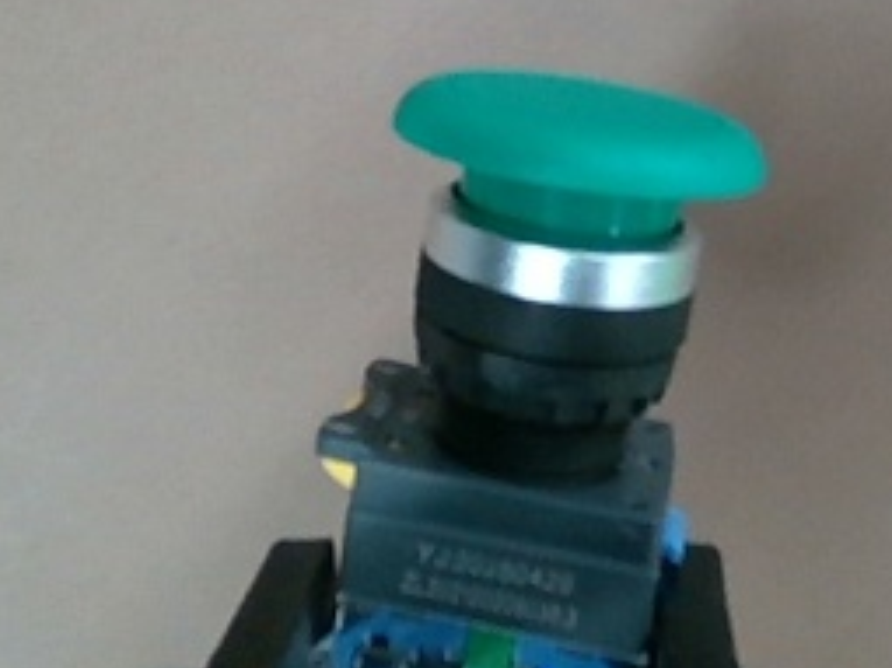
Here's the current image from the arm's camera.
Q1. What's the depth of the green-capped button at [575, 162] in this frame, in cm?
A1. approximately 13.7 centimeters

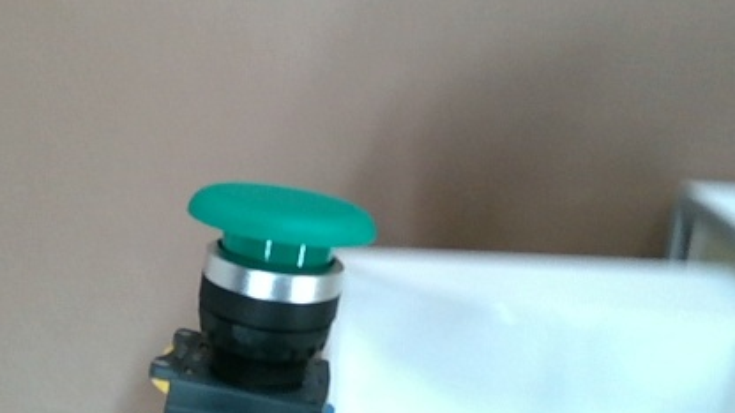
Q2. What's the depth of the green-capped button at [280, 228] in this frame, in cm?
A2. approximately 13.6 centimeters

